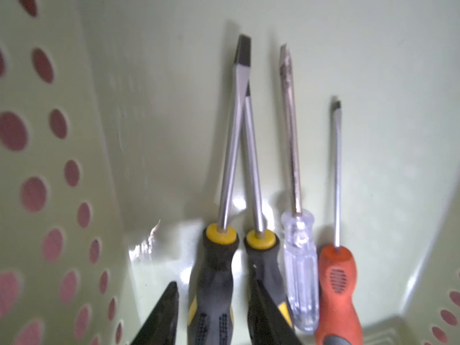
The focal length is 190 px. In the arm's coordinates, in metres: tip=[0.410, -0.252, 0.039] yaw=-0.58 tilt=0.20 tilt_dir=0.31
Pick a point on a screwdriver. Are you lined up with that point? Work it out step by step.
Screwdriver: pixel (338, 331)
Spot straight below the gripper: (217, 284)
Gap right in the picture ≈ 0.070 m
Gap up in the picture ≈ -0.037 m
Picture right, in the arm's axes = (cos(yaw), sin(yaw)) = (cos(-0.58), sin(-0.58)) = (0.836, -0.548)
Picture up, in the arm's axes = (-sin(yaw), cos(yaw)) = (0.548, 0.836)
Move = gap right × picture right + gap up × picture up = 0.070 × (0.836, -0.548) + (-0.037) × (0.548, 0.836) = (0.038, -0.069) m
New position = tip + move = (0.410, -0.252) + (0.038, -0.069) = (0.448, -0.321) m
Distance to move = √(0.038² + (-0.069)²) = 0.079 m
Lined up (within 0.02 m)? 0.079 ≥ 0.02, so no
